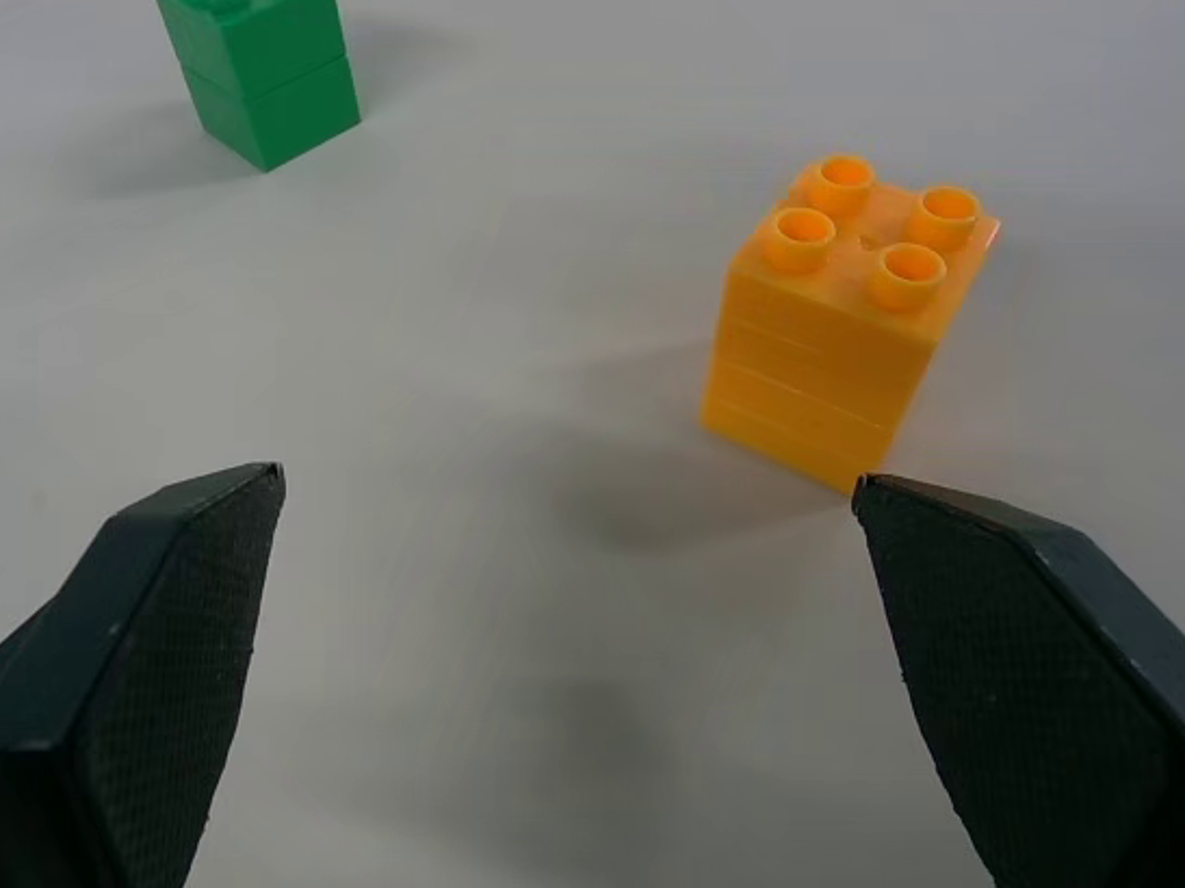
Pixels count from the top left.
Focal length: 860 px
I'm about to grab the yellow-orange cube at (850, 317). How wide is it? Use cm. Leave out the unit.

3.4

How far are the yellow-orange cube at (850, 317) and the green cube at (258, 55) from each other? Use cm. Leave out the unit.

16.1

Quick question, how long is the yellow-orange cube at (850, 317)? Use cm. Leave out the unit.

5.2

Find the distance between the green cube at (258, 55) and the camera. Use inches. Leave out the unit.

8.4

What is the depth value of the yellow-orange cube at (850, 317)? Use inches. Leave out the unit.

5.3

